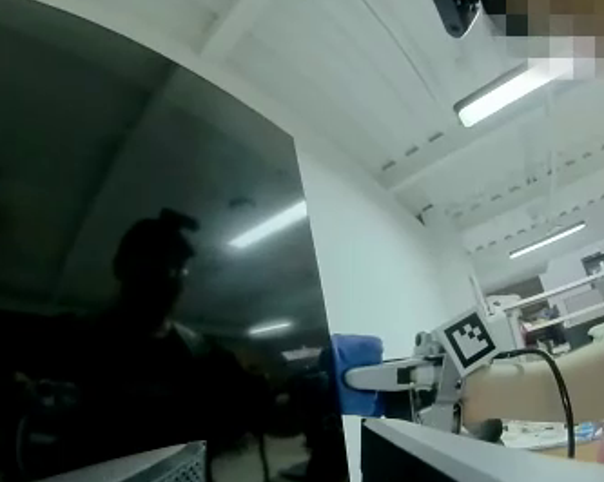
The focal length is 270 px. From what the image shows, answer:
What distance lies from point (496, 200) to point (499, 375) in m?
3.495

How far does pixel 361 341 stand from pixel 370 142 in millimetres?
2066

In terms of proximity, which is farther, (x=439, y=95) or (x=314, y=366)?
(x=439, y=95)

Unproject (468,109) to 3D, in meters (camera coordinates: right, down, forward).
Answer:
(0.922, -0.759, 1.394)

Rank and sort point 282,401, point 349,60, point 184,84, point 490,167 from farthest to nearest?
point 490,167 > point 349,60 > point 184,84 > point 282,401

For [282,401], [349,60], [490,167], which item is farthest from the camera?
[490,167]

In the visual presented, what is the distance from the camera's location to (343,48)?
1.458m

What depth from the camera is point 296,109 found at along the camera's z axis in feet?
5.858

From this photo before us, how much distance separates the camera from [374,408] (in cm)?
29.0

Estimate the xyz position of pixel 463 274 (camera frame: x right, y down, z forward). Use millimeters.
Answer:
(1657, 295, 2608)

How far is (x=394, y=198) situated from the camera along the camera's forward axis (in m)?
2.605

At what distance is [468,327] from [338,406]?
182 millimetres

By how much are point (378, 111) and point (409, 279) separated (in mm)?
1223

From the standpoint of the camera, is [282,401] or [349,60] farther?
[349,60]

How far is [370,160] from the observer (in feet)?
7.548

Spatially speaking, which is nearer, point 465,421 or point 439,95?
point 465,421

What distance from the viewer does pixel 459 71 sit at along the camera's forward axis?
5.285 ft

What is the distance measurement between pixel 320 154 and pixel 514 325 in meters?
1.844

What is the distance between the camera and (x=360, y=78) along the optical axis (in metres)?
1.649

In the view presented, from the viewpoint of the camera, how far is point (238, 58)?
142.4 centimetres

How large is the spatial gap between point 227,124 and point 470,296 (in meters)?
2.818

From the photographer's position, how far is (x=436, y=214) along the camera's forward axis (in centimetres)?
302.2

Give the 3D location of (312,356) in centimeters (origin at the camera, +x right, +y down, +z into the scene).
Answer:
(1.4, 13.2, 29.7)
